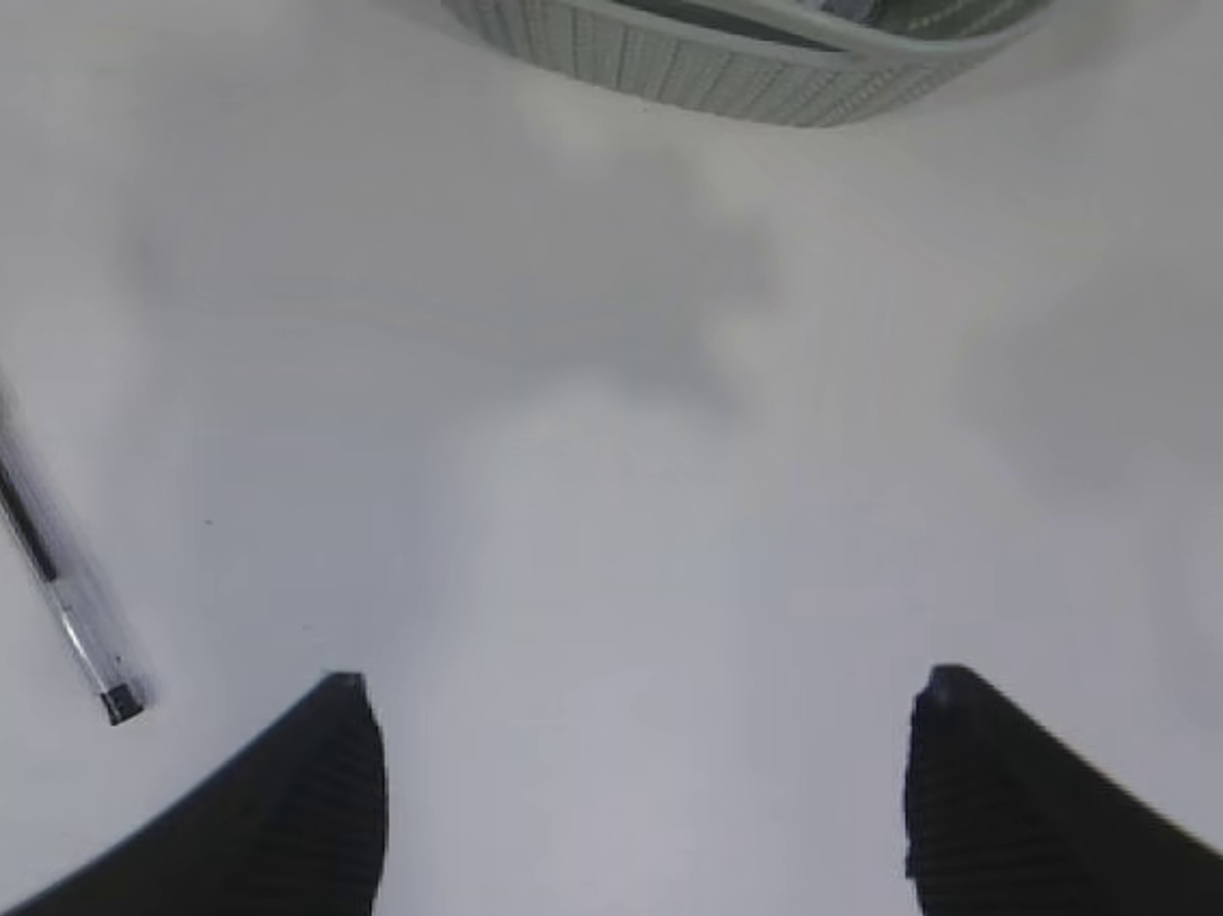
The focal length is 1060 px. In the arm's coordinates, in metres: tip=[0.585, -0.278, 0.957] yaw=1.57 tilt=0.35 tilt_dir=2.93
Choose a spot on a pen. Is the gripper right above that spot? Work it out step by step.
Pen: pixel (83, 625)
Spot straight below the gripper: (581, 521)
Gap right in the picture ≈ -0.126 m
Gap up in the picture ≈ -0.025 m
Picture right, in the arm's axes = (cos(yaw), sin(yaw)) = (cos(1.57), sin(1.57)) = (0.001, 1.000)
Picture up, in the arm's axes = (-sin(yaw), cos(yaw)) = (-1.000, 0.001)
Move = gap right · picture right + gap up · picture up = -0.126 · (0.001, 1.000) + (-0.025) · (-1.000, 0.001) = (0.025, -0.126) m
New position = tip + move = (0.585, -0.278) + (0.025, -0.126) = (0.610, -0.404) m
Distance to move = √(0.025² + (-0.126)²) = 0.128 m
Lined up (within 0.02 m)? 0.128 ≥ 0.02, so no
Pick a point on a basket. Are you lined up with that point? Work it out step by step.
Basket: pixel (785, 63)
Spot straight below the gripper: (581, 521)
Gap right in the picture ≈ 0.039 m
Gap up in the picture ≈ 0.101 m
Picture right, in the arm's axes = (cos(yaw), sin(yaw)) = (cos(1.57), sin(1.57)) = (0.001, 1.000)
Picture up, in the arm's axes = (-sin(yaw), cos(yaw)) = (-1.000, 0.001)
Move = gap right · picture right + gap up · picture up = 0.039 · (0.001, 1.000) + 0.101 · (-1.000, 0.001) = (-0.101, 0.039) m
New position = tip + move = (0.585, -0.278) + (-0.101, 0.039) = (0.484, -0.239) m
Distance to move = √((-0.101)² + 0.039²) = 0.108 m
Lined up (within 0.02 m)? 0.108 ≥ 0.02, so no
